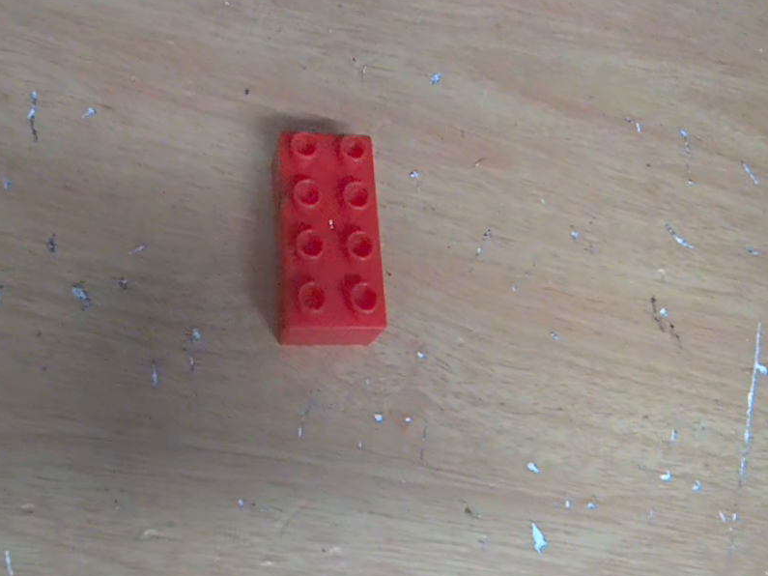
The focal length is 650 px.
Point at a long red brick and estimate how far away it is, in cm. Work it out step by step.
Location: (333, 236)
Edges: (328, 133), (334, 345)
Span in the image = √((334 - 328)² + (345 - 133)²) = 212 px
Real span ≈ 6.7 cm
Distance = focal length × real span / span in the image = 650 × 6.7 / 212 = 20.5 cm
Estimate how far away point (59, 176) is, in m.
0.216
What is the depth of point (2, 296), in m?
0.202
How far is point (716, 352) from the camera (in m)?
0.249
